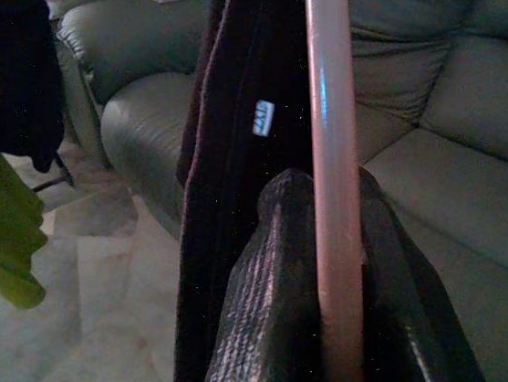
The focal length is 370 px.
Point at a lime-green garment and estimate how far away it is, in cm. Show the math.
Pixel: (21, 238)
Endpoints: (22, 182), (22, 307)
Size in the image = 307 - 182 = 125 px
Physical size ≈ 26.7 cm
Distance = focal length · physical size / size in the image = 370 · 26.7 / 125 = 79.0 cm
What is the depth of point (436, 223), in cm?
58.4
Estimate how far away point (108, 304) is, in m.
0.867
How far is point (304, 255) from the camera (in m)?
0.062
